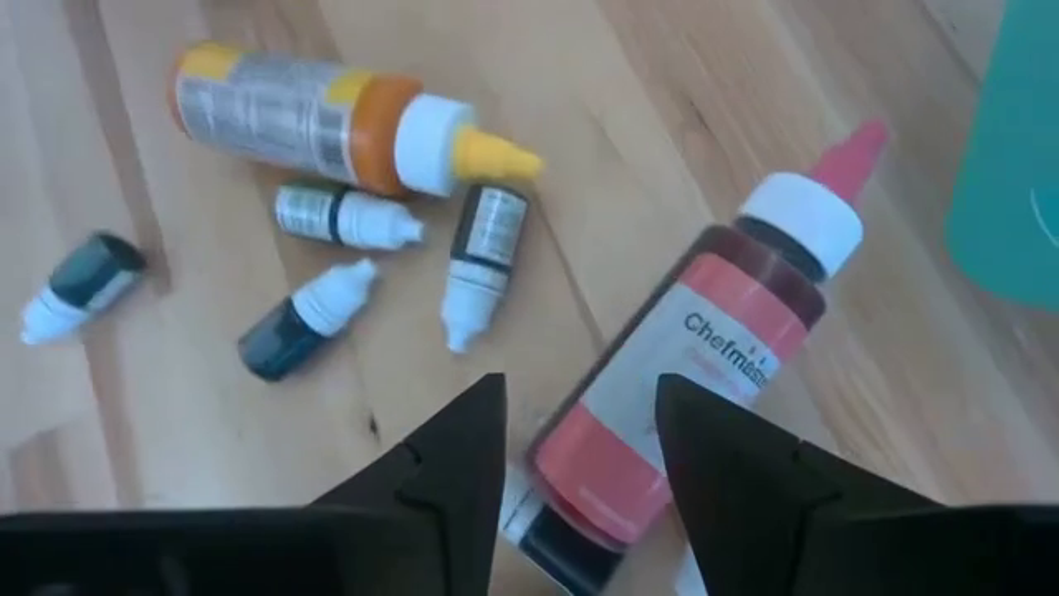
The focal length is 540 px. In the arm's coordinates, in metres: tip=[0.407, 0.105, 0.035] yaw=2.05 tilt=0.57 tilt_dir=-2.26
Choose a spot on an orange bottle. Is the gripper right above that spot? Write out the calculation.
Orange bottle: at (340, 123)
Spot straight below the gripper: (593, 391)
Error right in the picture ≈ -0.069 m
Error up in the picture ≈ 0.073 m
Picture right, in the arm's axes = (cos(yaw), sin(yaw)) = (cos(2.05), sin(2.05)) = (-0.461, 0.887)
Picture up, in the arm's axes = (-sin(yaw), cos(yaw)) = (-0.887, -0.461)
Move = error right * picture right + error up * picture up = -0.069 * (-0.461, 0.887) + 0.073 * (-0.887, -0.461) = (-0.033, -0.095) m
New position = tip + move = (0.407, 0.105) + (-0.033, -0.095) = (0.374, 0.010) m
Length of the move = sqrt((-0.033)^2 + (-0.095)^2) = 0.101 m
Lined up (within 0.02 m)? 0.101 >= 0.02, so no
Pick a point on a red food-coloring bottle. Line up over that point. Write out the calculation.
Red food-coloring bottle: at (722, 323)
Spot straight below the gripper: (593, 391)
Error right in the picture ≈ 0.029 m
Error up in the picture ≈ 0.015 m
Picture right, in the arm's axes = (cos(yaw), sin(yaw)) = (cos(2.05), sin(2.05)) = (-0.461, 0.887)
Picture up, in the arm's axes = (-sin(yaw), cos(yaw)) = (-0.887, -0.461)
Move = error right * picture right + error up * picture up = 0.029 * (-0.461, 0.887) + 0.015 * (-0.887, -0.461) = (-0.027, 0.019) m
New position = tip + move = (0.407, 0.105) + (-0.027, 0.019) = (0.380, 0.124) m
Length of the move = sqrt((-0.027)^2 + 0.019^2) = 0.033 m
Lined up before the move (within 0.02 m)? 0.033 >= 0.02, so no
